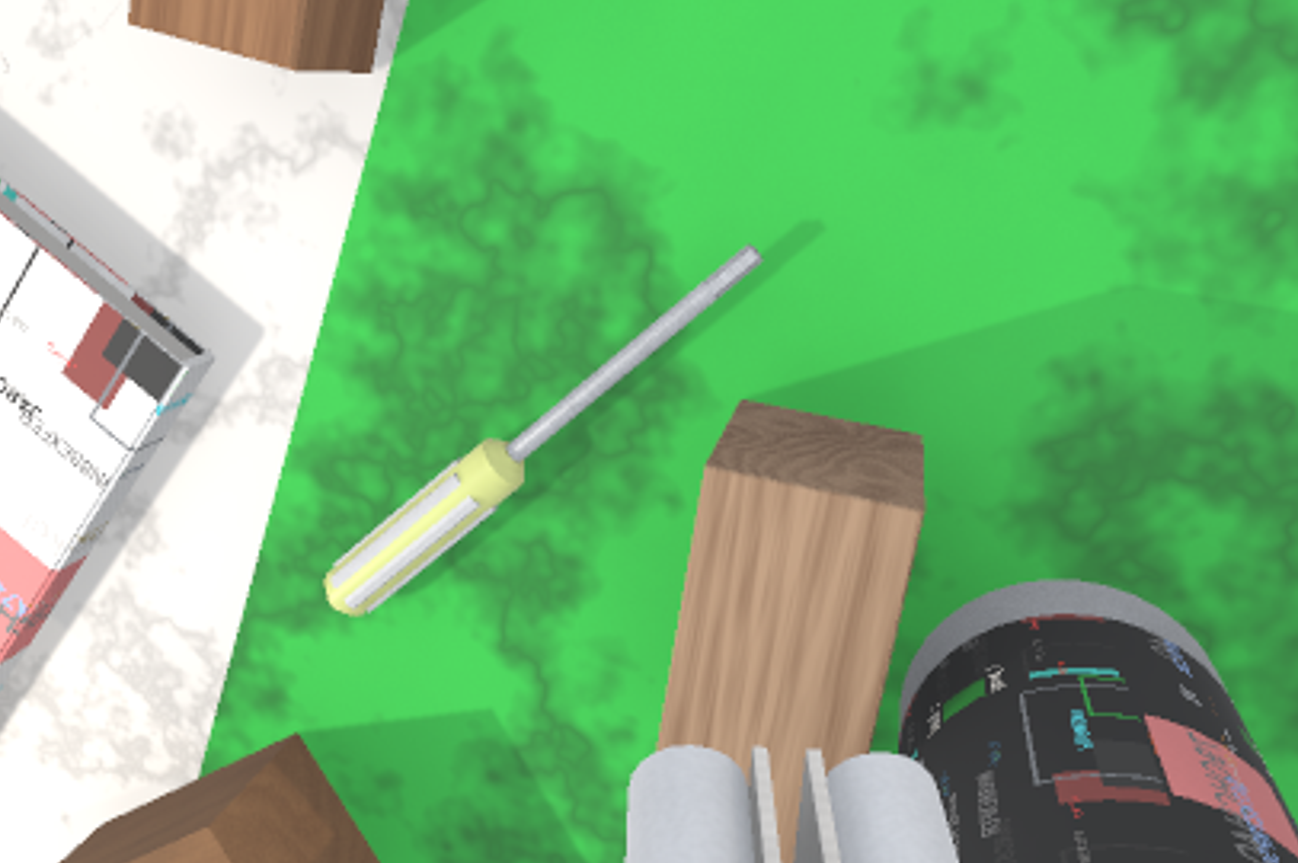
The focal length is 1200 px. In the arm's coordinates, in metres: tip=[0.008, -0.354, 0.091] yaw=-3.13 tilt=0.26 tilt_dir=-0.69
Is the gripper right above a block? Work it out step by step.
Block: pixel (794, 592)
Where the gripper would land: (828, 553)
Gap right in the image ≈ -0.005 m
Gap up in the image ≈ -0.007 m
Image right, in the arm's axes = (cos(yaw), sin(yaw)) = (cos(-3.13), sin(-3.13)) = (-1.000, -0.012)
Image up, in the arm's axes = (-sin(yaw), cos(yaw)) = (0.012, -1.000)
Move = gap right × image right + gap up × image up = -0.005 × (-1.000, -0.012) + (-0.007) × (0.012, -1.000) = (0.005, 0.007) m
New position = tip + move = (0.008, -0.354) + (0.005, 0.007) = (0.013, -0.347) m
Length of the move = √(0.005² + 0.007²) = 0.009 m
Lined up (within 0.02 m)? 0.009 < 0.02, so yes
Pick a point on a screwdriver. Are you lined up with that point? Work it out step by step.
Screwdriver: pixel (497, 468)
Where the gripper would land: (828, 553)
Gap right in the image ≈ -0.062 m
Gap up in the image ≈ -0.002 m
Image right, in the arm's axes = (cos(yaw), sin(yaw)) = (cos(-3.13), sin(-3.13)) = (-1.000, -0.012)
Image up, in the arm's axes = (-sin(yaw), cos(yaw)) = (0.012, -1.000)
Move = gap right × image right + gap up × image up = -0.062 × (-1.000, -0.012) + (-0.002) × (0.012, -1.000) = (0.062, 0.003) m
New position = tip + move = (0.008, -0.354) + (0.062, 0.003) = (0.070, -0.351) m
Length of the move = √(0.062² + 0.003²) = 0.062 m
Lined up (within 0.02 m)? 0.062 ≥ 0.02, so no
